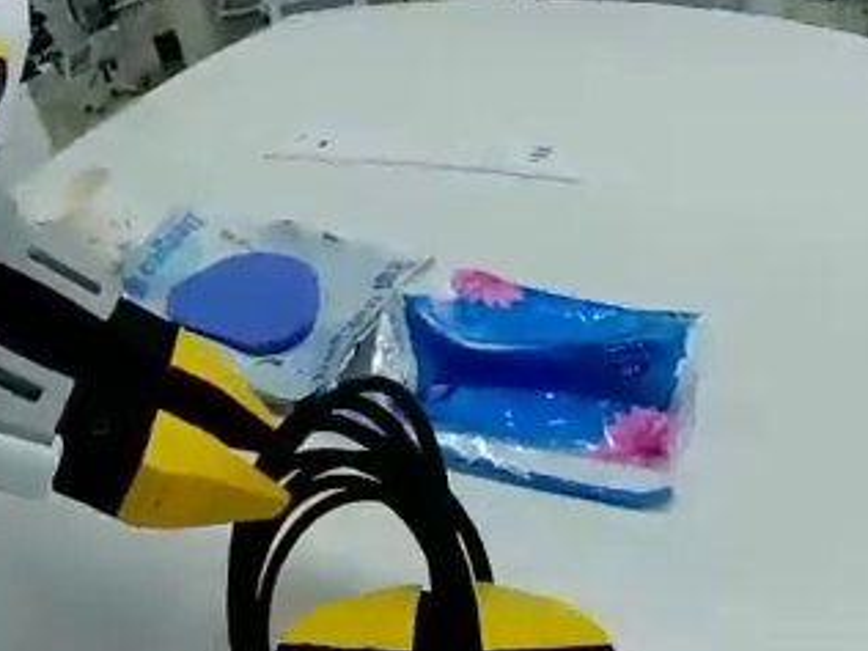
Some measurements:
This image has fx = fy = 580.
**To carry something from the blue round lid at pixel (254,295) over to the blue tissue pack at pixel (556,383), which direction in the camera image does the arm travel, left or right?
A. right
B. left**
A

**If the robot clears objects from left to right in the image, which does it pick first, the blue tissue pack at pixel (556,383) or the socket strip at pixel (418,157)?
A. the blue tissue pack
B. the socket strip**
B

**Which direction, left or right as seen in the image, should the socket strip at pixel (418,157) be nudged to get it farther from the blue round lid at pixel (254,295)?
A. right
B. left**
A

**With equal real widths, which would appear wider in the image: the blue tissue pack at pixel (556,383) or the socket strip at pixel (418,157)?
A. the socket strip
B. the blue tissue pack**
B

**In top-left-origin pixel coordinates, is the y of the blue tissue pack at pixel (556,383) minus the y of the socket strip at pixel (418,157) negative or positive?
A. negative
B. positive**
B

